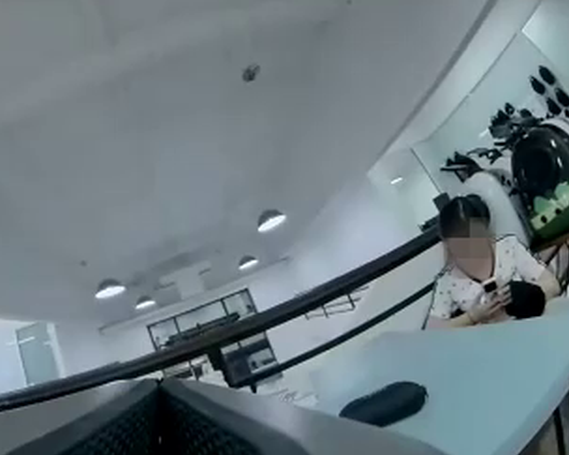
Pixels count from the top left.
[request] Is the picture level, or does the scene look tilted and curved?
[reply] The scene looks tilted, with straight edges bent as if by a wide-angle lens.
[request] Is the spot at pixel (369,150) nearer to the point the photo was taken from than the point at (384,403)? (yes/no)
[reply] No
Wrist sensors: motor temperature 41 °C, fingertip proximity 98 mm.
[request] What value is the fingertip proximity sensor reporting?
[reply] 98 mm
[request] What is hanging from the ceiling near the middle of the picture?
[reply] It is a dome-shaped lamp that is switched on.
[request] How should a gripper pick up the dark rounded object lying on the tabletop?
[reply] Grip it gently across its narrower width and lift it straight up, without squeezing hard in case it holds something fragile.
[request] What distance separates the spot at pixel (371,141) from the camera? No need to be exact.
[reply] 4.1m
